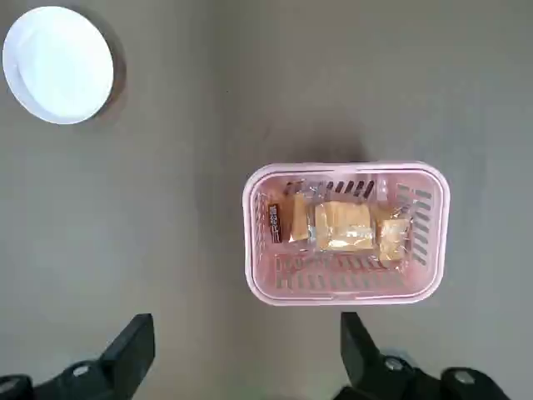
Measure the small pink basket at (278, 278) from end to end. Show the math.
Actual size ≈ 26.3 cm
Opposite edges: (244, 235), (445, 232)
Size in pixels = √((445 - 244)² + (235 - 232)²) = 201 px
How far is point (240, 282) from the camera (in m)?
0.614
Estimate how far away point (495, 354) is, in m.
0.626
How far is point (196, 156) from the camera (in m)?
0.570
